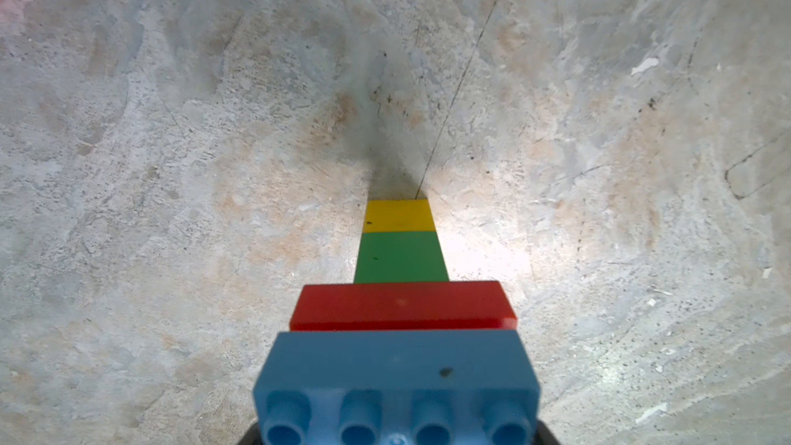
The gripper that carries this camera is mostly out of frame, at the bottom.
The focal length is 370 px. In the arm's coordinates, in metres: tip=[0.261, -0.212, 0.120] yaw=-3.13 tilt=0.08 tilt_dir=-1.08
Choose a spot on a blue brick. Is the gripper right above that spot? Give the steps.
Blue brick: at (396, 375)
Going straight down, the gripper lands at: (398, 435)
Error right in the picture: about 0.000 m
Error up in the picture: about 0.023 m
Picture right, in the arm's axes = (cos(yaw), sin(yaw)) = (cos(-3.13), sin(-3.13)) = (-1.000, -0.012)
Picture up, in the arm's axes = (-sin(yaw), cos(yaw)) = (0.012, -1.000)
Move = error right * picture right + error up * picture up = 0.000 * (-1.000, -0.012) + 0.023 * (0.012, -1.000) = (0.000, -0.023) m
Target = tip + move = (0.261, -0.212) + (0.000, -0.023) = (0.261, -0.235) m
Distance to move = sqrt(0.000^2 + (-0.023)^2) = 0.023 m
Lined up (within 0.02 m)? 0.023 >= 0.02, so no
